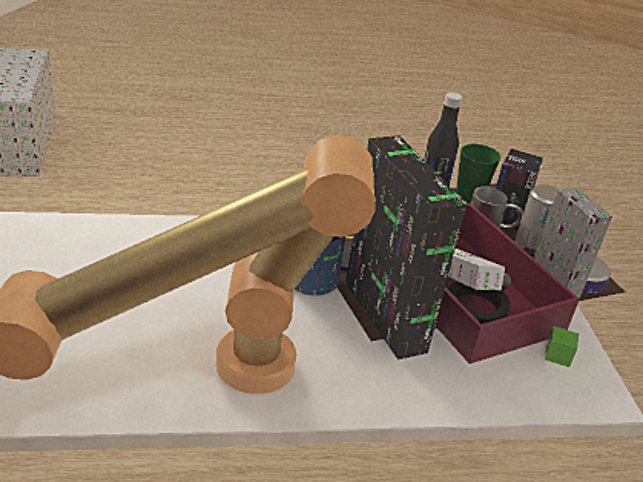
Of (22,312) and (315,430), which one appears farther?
(315,430)

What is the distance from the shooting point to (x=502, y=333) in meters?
1.202

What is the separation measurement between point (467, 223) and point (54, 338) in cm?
83.0

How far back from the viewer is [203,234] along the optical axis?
0.920 m

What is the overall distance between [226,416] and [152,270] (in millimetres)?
267

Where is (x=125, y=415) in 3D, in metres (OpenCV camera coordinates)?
(-0.266, 0.236, 1.048)

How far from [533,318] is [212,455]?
2.867ft

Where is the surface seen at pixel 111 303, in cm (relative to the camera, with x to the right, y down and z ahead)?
(-24.5, 7.2, 90.8)

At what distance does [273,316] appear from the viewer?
1033mm

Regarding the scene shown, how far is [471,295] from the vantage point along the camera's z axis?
1.348m

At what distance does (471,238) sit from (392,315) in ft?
1.127

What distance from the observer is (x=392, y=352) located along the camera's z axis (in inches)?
47.67

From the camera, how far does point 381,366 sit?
118.3cm

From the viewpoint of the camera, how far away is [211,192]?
8.794 ft

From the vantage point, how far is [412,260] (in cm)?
111.2

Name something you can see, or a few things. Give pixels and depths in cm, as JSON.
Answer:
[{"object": "cup", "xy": [476, 171], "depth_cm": 154.1}, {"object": "block", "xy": [562, 346], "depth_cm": 121.0}, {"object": "box", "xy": [573, 238], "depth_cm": 129.8}]
